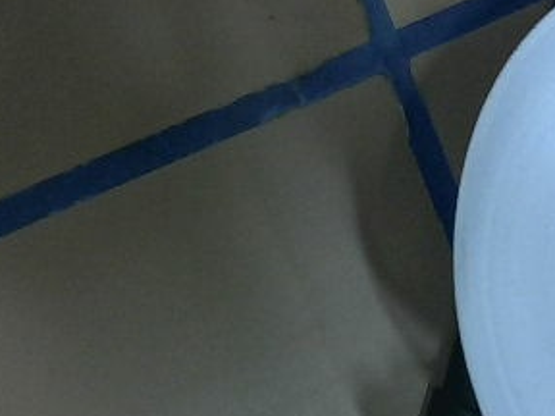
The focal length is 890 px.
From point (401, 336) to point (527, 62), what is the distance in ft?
0.292

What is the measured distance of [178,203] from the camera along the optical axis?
0.250 m

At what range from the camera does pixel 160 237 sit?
0.249 meters

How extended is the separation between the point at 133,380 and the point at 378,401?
0.236 ft

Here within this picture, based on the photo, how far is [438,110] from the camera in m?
0.265

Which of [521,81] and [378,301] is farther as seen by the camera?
[378,301]

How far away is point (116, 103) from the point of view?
0.802 ft

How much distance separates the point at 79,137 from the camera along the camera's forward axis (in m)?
0.244

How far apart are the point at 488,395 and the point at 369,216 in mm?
61

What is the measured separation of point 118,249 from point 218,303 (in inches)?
1.24

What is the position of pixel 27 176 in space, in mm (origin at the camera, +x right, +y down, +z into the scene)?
(-65, -9, 242)

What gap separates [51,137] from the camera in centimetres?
24.2

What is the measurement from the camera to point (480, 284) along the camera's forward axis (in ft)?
0.788

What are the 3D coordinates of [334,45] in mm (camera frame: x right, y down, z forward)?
(16, -47, 257)

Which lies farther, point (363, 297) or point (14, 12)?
point (363, 297)

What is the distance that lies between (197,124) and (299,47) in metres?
0.037

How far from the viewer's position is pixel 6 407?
0.242 m

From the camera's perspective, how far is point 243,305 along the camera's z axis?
256mm

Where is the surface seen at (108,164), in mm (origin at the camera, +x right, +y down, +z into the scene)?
(-45, -12, 246)

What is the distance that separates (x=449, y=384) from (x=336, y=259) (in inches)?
2.04
